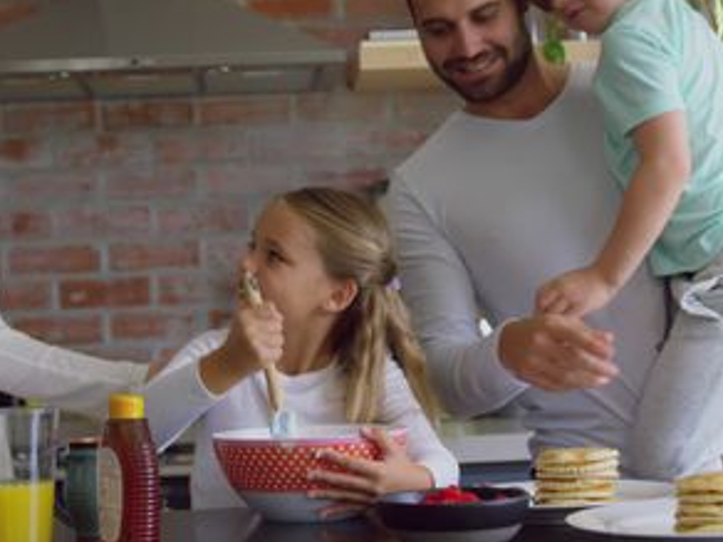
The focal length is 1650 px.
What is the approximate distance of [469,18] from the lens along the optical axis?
200 cm

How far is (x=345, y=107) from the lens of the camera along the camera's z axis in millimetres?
3963

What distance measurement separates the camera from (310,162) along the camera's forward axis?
3955 mm

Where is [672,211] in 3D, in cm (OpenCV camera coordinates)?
(38, -7, 200)

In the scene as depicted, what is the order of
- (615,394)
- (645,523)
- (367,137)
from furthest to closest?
(367,137) > (615,394) > (645,523)

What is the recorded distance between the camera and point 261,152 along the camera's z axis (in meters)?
3.96

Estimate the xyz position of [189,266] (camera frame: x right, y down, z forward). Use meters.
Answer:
(-0.41, -0.01, 3.93)

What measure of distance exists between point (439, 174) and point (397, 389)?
0.28 m

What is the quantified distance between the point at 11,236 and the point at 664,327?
2.25 meters

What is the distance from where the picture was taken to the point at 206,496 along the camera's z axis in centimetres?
197

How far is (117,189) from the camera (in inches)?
155

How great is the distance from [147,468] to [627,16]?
1.02 m

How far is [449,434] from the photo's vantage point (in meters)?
3.32

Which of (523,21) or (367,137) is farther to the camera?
(367,137)

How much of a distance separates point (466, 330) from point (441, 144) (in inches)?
9.5

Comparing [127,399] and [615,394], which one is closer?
[127,399]

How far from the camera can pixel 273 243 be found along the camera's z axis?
2.20 metres

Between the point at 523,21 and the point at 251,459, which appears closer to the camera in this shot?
the point at 251,459

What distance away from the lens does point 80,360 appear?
226cm

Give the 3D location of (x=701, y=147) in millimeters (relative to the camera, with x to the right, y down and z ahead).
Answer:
(439, -160, 2127)

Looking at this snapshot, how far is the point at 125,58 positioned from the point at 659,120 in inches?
69.8

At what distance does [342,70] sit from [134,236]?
64cm

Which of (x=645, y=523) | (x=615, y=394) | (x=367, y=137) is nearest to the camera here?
(x=645, y=523)
